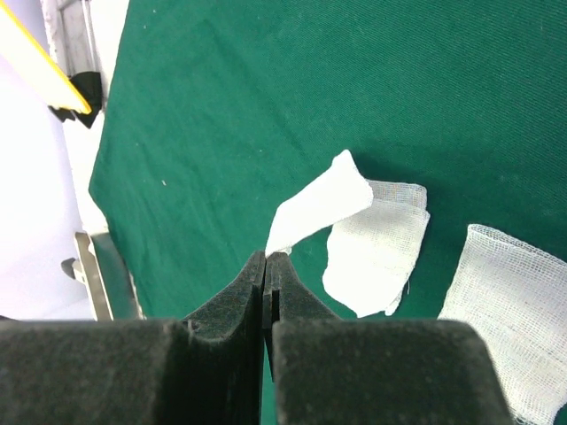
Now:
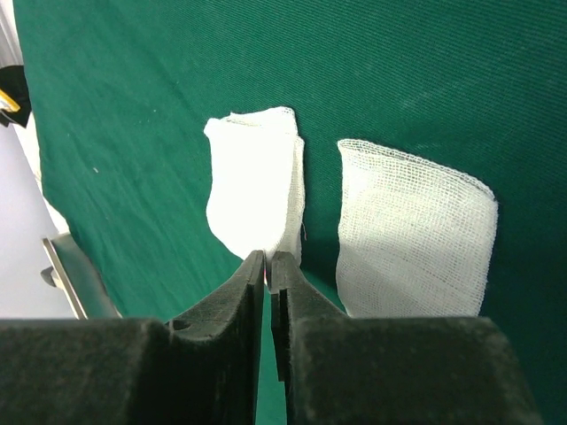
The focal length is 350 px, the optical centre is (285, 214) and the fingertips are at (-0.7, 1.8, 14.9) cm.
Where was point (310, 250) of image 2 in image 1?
[410, 302]
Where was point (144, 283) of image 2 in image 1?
[188, 294]
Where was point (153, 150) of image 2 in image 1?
[247, 182]
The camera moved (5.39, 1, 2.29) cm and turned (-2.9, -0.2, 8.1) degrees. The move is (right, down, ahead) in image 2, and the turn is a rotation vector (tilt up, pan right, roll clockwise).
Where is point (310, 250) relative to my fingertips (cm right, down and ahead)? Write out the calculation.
Match in image 1: (410, 302)
Lens distortion: small
Corrected for the turn = (410, 302) rotated by (2.9, 0.2, -8.1) degrees = (420, 265)
Shift in x = 420 - 310 = 110 px
Pixels from centre = 420 - 285 = 135 px
Depth = (focal length × move right - pixels from centre × move ahead) / shift = (350 × 5.39 - 135 × 2.29) / 110 = (1886.5 - 309.15) / 110 = 1577.35 / 110 = 14.3 cm
Right of the camera = (x - centre x) × depth / focal length = (310 - 285) × 14.3 / 350 = 1.0 cm
Down from the camera = (y - centre y) × depth / focal length = (250 - 214) × 14.3 / 350 = 1.5 cm
Offset = (right, down, depth) - fingertips = (1.0, 1.5, 14.3) - (-0.7, 1.8, 14.9) = (1.7, -0.3, -0.6) cm
Between the fingers? yes
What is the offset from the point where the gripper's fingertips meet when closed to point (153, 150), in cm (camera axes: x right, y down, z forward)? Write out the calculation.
Match in image 1: (247, 182)
Lens distortion: small
Corrected for the turn = (247, 182) rotated by (2.9, 0.2, -8.1) degrees = (243, 170)
Shift in x = 243 - 153 = 90 px
Pixels from centre = 243 - 285 = -42 px
Depth = (focal length × move right - pixels from centre × move ahead) / shift = (350 × 5.39 - (-42) × 2.29) / 90 = (1886.5 - (-96.18)) / 90 = 1982.68 / 90 = 22.0 cm
Right of the camera = (x - centre x) × depth / focal length = (153 - 285) × 22.0 / 350 = -8.3 cm
Down from the camera = (y - centre y) × depth / focal length = (150 - 214) × 22.0 / 350 = -4.0 cm
Offset = (right, down, depth) - fingertips = (-8.3, -4.0, 22.0) - (-0.7, 1.8, 14.9) = (-7.6, -5.8, 7.1) cm
Between the fingers? no
